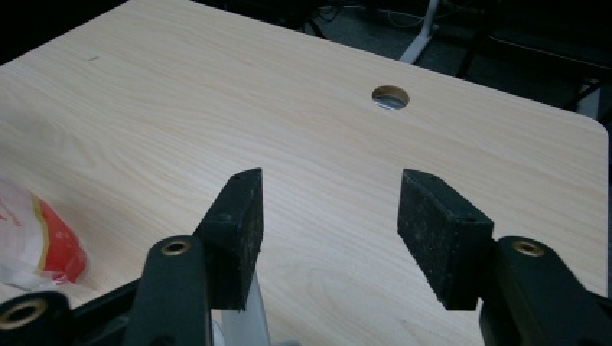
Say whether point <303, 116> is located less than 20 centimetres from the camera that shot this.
no
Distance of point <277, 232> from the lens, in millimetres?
roughly 303 millimetres
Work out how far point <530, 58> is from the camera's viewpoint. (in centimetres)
roughly 87.6 centimetres
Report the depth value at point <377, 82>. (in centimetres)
roughly 43.5 centimetres
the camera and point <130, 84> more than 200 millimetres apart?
yes
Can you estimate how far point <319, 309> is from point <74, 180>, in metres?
roughly 0.300 metres
